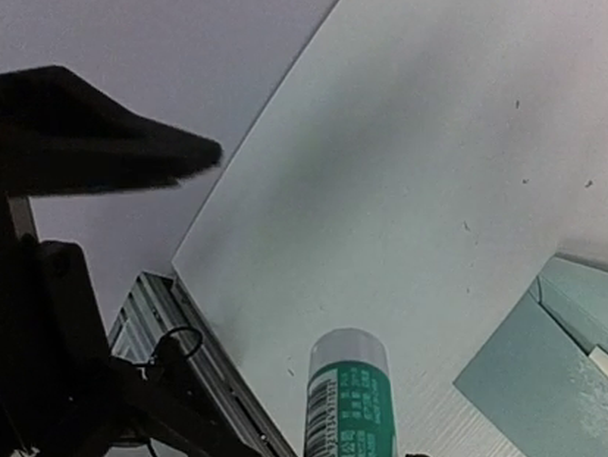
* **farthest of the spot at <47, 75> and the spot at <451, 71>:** the spot at <451, 71>
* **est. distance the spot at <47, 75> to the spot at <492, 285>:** 13.8in
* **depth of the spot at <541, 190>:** 14.5in
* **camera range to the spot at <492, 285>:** 14.9in
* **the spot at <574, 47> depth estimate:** 14.6in
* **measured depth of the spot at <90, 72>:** 19.0in
